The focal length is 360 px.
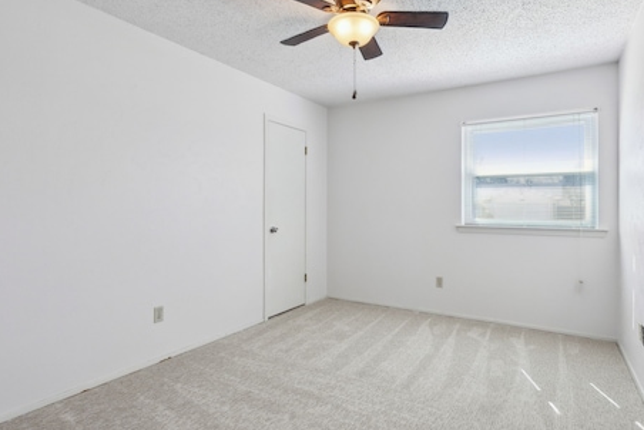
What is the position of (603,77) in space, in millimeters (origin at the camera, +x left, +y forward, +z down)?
(-2584, 3046, -1258)

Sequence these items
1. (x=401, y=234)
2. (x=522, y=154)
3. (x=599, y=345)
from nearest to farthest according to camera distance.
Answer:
(x=599, y=345) → (x=522, y=154) → (x=401, y=234)

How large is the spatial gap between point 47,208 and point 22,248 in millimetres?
268

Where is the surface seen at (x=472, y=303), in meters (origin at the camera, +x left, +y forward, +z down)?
(-1.65, 3.77, 0.97)

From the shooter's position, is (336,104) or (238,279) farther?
(336,104)

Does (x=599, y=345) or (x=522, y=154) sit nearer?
(x=599, y=345)

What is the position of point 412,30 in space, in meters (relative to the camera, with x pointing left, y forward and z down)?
(-0.68, 2.61, -1.36)

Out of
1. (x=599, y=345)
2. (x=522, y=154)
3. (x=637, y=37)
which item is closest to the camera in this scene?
(x=637, y=37)

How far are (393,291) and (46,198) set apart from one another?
3.36 m

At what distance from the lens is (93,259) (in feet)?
8.83

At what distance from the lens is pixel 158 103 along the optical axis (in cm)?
305

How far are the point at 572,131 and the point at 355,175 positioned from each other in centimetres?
242

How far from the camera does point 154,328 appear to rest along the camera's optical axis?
304cm

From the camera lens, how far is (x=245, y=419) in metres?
2.19

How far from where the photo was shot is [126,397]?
2513 mm

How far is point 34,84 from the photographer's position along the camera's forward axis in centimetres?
242

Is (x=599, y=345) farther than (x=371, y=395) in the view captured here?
Yes

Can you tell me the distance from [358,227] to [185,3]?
9.70 feet

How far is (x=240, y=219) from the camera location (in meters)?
3.73

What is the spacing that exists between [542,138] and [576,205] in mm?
730

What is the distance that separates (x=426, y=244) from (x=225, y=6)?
2.99m

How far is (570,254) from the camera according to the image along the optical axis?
322cm

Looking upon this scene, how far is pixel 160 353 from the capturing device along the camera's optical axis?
121 inches
